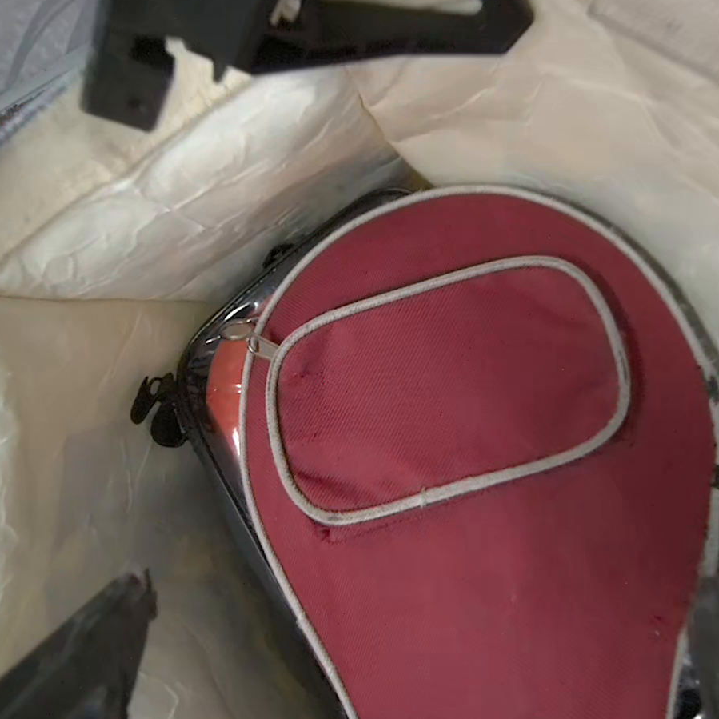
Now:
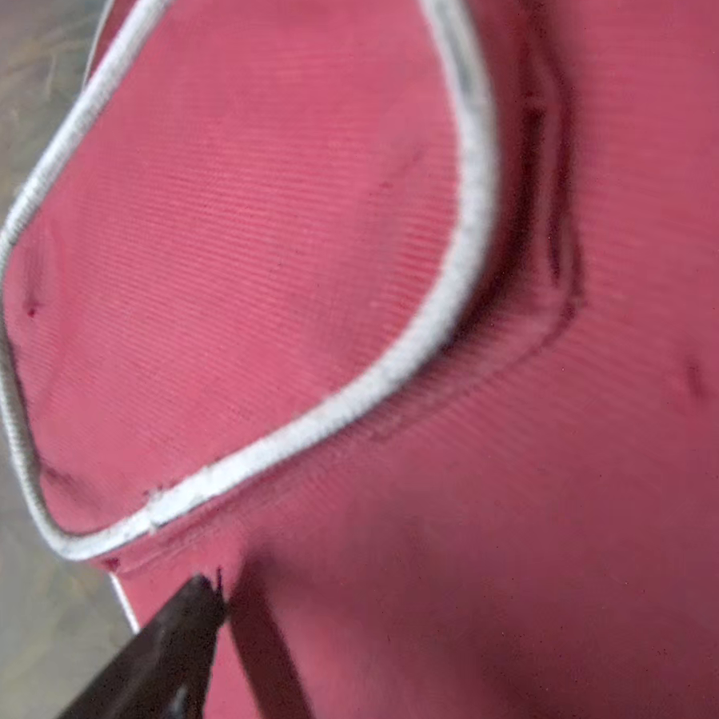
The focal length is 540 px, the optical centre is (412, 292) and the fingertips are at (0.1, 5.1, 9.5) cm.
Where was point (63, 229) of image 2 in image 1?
[339, 342]
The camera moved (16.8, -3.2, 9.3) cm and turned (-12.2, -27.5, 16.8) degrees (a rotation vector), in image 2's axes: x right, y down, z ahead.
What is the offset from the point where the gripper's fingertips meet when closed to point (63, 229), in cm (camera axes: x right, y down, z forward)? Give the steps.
Match in image 1: (339, 342)
Lens distortion: small
Without the rotation = (339, 342) rotated by (12.2, 27.5, -16.8) degrees = (605, 205)
Parallax in x = 605 - 63 = 542 px
Pixels from centre = 605 - 412 = 193 px
Depth = (focal length × move right - pixels from centre × move ahead) / parallax = (540 × 16.8 - 193 × 9.3) / 542 = (9072 - 1794.9) / 542 = 7277.1 / 542 = 13.4 cm
Right of the camera ≈ -8.7 cm
Down from the camera ≈ -1.4 cm
From the fingertips = (right, down, depth) - fingertips = (-8.7, -1.4, 13.4) - (0.1, 5.1, 9.5) = (-8.8, -6.5, 3.9) cm
Would the fingertips close on that exact spot? no
